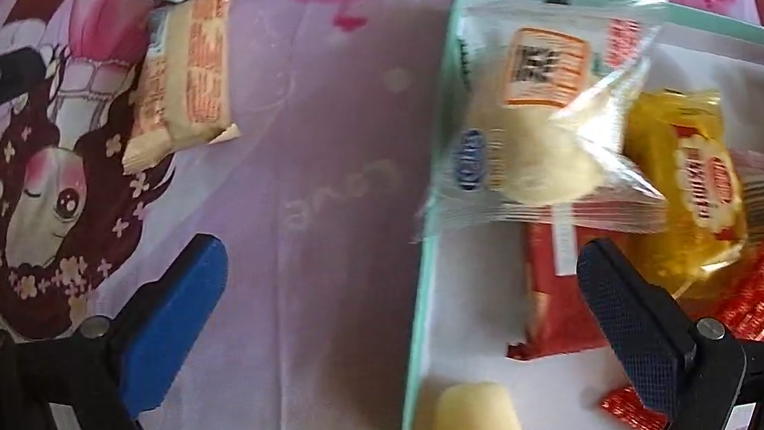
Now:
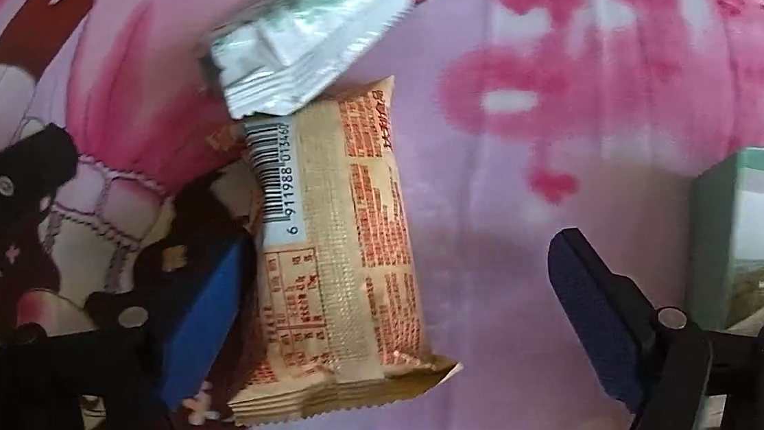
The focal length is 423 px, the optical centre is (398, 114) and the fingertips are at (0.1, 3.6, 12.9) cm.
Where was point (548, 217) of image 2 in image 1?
[343, 39]
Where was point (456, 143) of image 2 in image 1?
[294, 9]
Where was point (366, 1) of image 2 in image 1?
out of view
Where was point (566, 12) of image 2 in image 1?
out of view
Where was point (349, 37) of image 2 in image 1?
out of view
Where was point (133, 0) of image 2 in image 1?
out of view
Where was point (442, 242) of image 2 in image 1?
[280, 58]
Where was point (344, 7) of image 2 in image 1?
out of view
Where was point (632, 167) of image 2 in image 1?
[406, 9]
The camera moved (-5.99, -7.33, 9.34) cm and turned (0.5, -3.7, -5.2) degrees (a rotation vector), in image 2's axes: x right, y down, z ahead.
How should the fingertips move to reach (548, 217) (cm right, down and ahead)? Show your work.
Same point in image 1: (343, 39)
Lens distortion: small
Corrected for the turn = (343, 39) rotated by (-0.5, 3.7, 5.2) degrees = (377, 40)
Parallax in y = 40 - 217 = -177 px
Pixels from centre = 40 - 114 = -74 px
Depth = (focal length * move down - pixels from centre * move ahead) / parallax = (423 * (-7.33) - (-74) * 9.34) / (-177) = (-3100.59 - (-691.16)) / (-177) = -2409.43 / (-177) = 13.6 cm
Right of the camera ~ 5.2 cm
Down from the camera ~ 3.6 cm
From the fingertips = (right, down, depth) - fingertips = (5.2, 3.6, 13.6) - (0.1, 3.6, 12.9) = (5.1, 0.0, 0.7) cm
Between the fingers? no
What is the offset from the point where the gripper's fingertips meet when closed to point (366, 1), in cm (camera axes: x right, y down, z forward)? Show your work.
Same point in image 1: out of view, so can't triangulate
Depth ~ 12.4 cm
Right of the camera = (x - centre x) * depth / focal length = (366 - 398) * 12.4 / 423 = -0.9 cm
Down from the camera = (y - centre y) * depth / focal length = (1 - 114) * 12.4 / 423 = -3.3 cm
From the fingertips = (right, down, depth) - fingertips = (-0.9, -3.3, 12.4) - (0.1, 3.6, 12.9) = (-1.0, -6.9, -0.5) cm
Between the fingers? no
